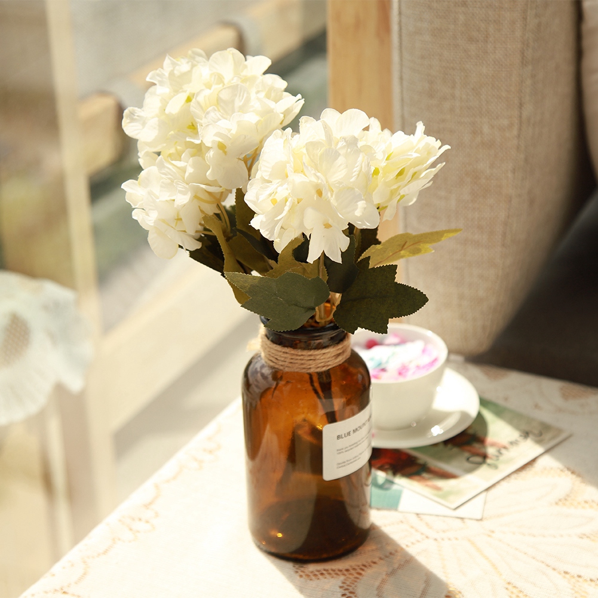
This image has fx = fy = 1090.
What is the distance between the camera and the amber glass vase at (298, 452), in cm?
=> 66.8 centimeters
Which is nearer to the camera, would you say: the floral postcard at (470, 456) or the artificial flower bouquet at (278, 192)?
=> The artificial flower bouquet
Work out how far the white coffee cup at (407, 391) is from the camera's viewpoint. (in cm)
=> 77.0 centimeters
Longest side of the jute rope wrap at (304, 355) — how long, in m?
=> 0.052 meters
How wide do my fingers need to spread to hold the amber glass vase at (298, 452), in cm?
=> 7.6 centimeters
